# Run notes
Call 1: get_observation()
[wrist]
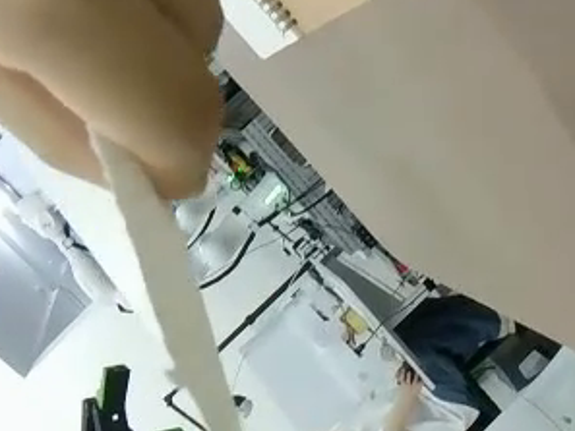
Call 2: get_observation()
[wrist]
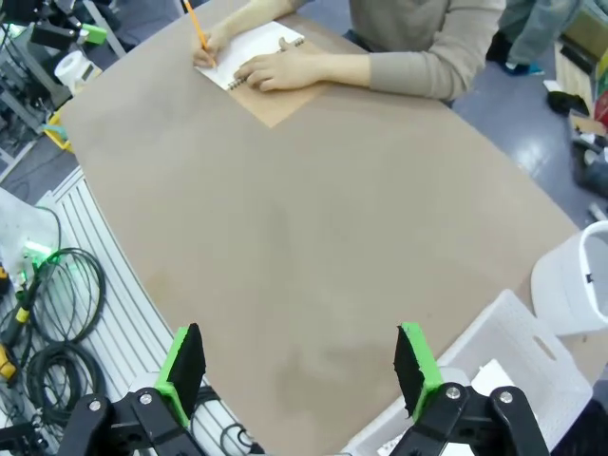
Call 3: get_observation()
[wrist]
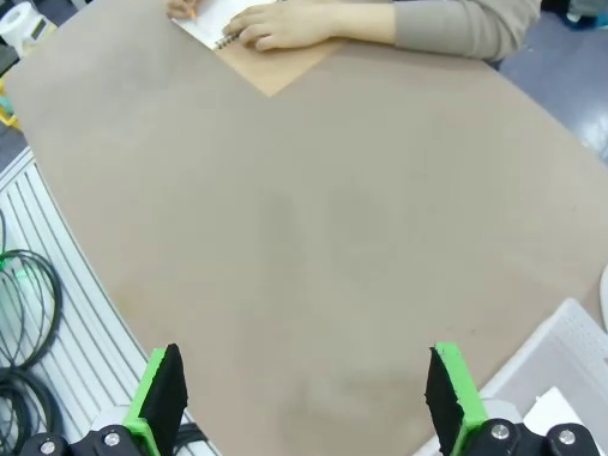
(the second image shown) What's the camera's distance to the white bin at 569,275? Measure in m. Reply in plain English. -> The depth of the white bin at 569,275 is 0.3 metres.
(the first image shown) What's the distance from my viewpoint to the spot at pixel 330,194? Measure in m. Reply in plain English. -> From where the picture was taken, the spot at pixel 330,194 is about 2.5 metres away.
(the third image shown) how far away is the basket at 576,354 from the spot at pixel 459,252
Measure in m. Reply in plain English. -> distance from the spot at pixel 459,252 to the basket at 576,354 is roughly 0.2 metres
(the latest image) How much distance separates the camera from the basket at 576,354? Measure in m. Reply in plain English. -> The basket at 576,354 has a depth from the camera of 0.4 metres.
